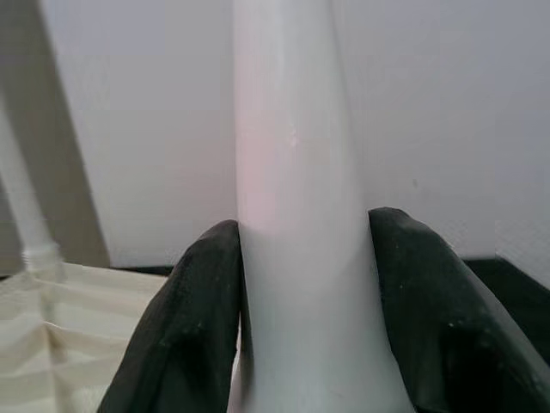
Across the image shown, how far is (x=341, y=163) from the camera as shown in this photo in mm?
83

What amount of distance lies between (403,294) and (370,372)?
0.021 m

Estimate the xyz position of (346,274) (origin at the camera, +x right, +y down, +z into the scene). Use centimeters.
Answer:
(1.6, 1.6, 7.8)

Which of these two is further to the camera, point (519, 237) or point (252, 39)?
point (519, 237)

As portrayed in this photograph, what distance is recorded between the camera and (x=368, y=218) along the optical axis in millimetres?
85

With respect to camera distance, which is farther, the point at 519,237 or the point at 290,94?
the point at 519,237

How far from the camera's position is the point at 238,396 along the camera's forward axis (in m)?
0.080

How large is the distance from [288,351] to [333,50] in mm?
74

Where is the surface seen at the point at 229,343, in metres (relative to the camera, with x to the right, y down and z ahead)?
(-0.009, 0.028, 0.069)

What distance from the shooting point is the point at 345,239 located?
0.079 metres

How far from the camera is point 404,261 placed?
0.224 ft

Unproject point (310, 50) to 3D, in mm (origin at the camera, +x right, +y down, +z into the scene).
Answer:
(9, -37, 85)

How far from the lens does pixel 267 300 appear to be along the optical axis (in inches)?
3.08

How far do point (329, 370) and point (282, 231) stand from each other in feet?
0.103

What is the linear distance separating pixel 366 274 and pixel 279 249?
21 mm

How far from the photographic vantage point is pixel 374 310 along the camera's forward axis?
77 millimetres

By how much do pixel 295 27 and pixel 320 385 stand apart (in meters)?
0.083

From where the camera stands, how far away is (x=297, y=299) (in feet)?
0.251

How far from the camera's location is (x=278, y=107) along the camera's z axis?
83 mm

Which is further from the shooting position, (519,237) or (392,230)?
(519,237)
